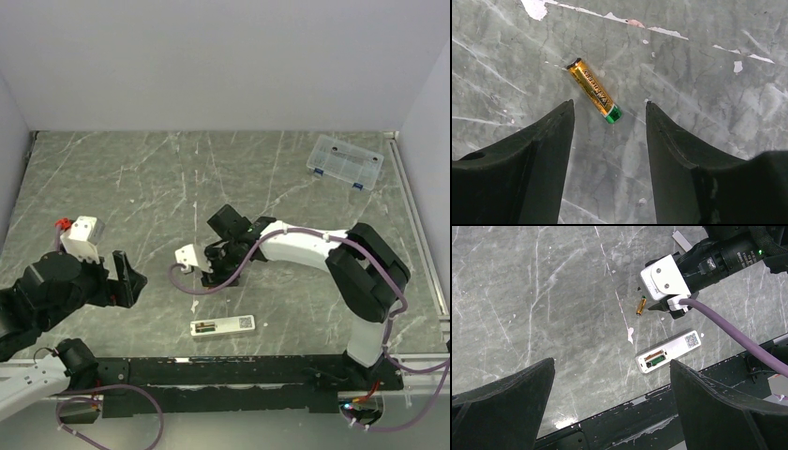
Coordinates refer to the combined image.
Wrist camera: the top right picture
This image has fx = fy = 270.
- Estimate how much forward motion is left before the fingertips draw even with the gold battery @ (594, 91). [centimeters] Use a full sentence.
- Along the gripper's pointing direction, the gold battery @ (594, 91) lies ahead of the fingertips by 0.9 centimeters.
